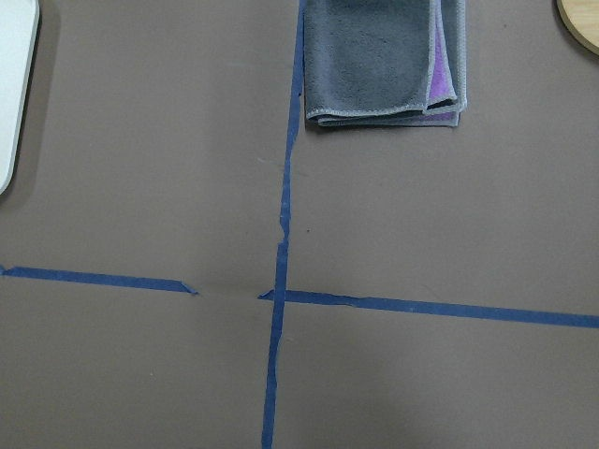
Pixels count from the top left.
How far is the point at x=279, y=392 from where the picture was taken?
0.37m.
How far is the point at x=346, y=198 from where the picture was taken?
0.38m.
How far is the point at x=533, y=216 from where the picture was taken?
0.36m.
